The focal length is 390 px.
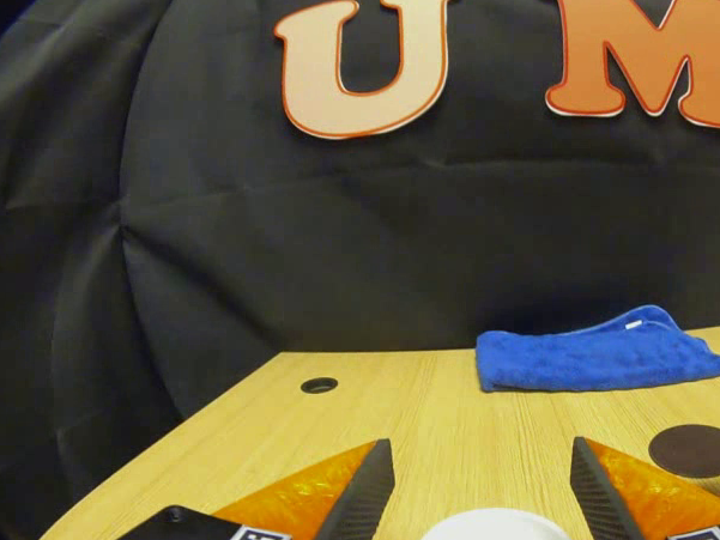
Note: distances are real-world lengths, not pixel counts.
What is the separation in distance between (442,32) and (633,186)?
40.2cm

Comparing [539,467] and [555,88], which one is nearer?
[539,467]

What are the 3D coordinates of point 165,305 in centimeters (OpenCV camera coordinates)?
(-38.8, 7.0, 68.2)

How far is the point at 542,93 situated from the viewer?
45.9cm

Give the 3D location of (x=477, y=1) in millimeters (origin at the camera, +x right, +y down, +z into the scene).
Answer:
(136, -486, 445)

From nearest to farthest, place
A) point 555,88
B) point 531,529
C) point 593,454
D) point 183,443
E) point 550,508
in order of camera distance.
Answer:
point 593,454 → point 531,529 → point 550,508 → point 183,443 → point 555,88

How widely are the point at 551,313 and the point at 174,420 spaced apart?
0.789 metres

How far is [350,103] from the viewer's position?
1.868 feet

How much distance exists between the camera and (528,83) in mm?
461

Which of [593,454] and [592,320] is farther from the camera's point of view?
[592,320]

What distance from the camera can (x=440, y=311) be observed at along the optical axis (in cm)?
61.2

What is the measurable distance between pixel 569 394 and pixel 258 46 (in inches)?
32.44

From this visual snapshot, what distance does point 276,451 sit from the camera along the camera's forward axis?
37.8 cm

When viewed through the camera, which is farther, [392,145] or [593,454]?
[392,145]

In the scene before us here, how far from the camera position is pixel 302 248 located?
0.647 m

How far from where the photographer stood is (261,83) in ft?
1.983

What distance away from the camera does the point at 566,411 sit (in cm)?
35.9

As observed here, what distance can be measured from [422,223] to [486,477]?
417mm

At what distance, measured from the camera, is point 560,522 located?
0.637 feet

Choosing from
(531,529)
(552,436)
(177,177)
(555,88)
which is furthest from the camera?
(177,177)

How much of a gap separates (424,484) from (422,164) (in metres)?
0.477

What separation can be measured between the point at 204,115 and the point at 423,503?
74.2cm

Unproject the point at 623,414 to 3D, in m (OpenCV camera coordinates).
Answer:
(0.275, 0.182, 0.314)
